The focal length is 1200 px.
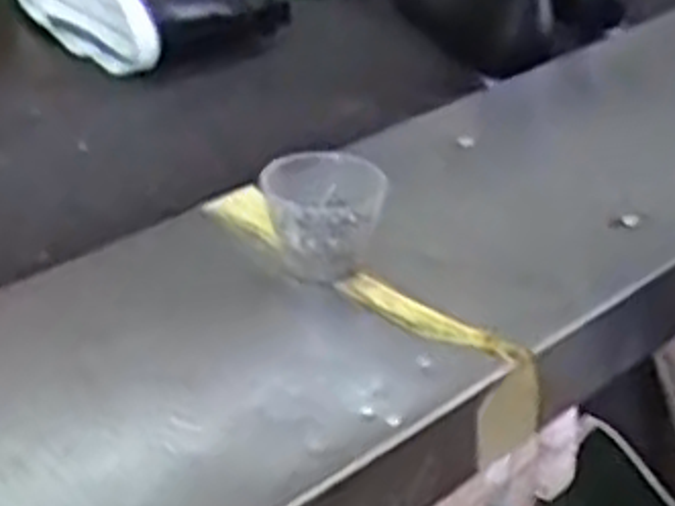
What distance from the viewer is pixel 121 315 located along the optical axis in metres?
0.610

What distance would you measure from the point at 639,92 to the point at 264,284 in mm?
809

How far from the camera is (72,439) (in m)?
0.532

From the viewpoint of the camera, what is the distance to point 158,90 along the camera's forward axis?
92.1cm

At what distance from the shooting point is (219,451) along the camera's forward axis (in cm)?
52.7

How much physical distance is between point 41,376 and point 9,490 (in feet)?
0.232

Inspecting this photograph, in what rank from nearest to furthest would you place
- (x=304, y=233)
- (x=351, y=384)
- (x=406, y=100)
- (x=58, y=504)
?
(x=58, y=504), (x=351, y=384), (x=304, y=233), (x=406, y=100)

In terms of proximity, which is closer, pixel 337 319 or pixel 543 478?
pixel 337 319

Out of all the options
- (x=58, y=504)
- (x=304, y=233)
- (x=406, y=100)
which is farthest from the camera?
(x=406, y=100)

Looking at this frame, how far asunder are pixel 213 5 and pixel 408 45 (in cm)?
16.6

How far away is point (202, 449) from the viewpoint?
52.8cm

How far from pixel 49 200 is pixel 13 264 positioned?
64 millimetres

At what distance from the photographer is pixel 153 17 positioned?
904mm

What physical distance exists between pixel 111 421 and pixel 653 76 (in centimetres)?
92.5

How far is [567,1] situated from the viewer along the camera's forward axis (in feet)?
3.583

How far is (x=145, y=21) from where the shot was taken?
2.977 feet

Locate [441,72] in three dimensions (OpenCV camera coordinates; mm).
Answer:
(84, -145, 966)

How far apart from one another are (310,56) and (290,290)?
413 millimetres

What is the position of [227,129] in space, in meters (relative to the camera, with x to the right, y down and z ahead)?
(-0.082, -0.093, 0.916)

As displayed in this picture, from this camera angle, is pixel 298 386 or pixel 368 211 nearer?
pixel 298 386

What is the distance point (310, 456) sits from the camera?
51.3 centimetres

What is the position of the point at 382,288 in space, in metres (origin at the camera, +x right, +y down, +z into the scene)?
(0.023, 0.019, 0.623)

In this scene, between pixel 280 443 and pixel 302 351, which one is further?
pixel 302 351
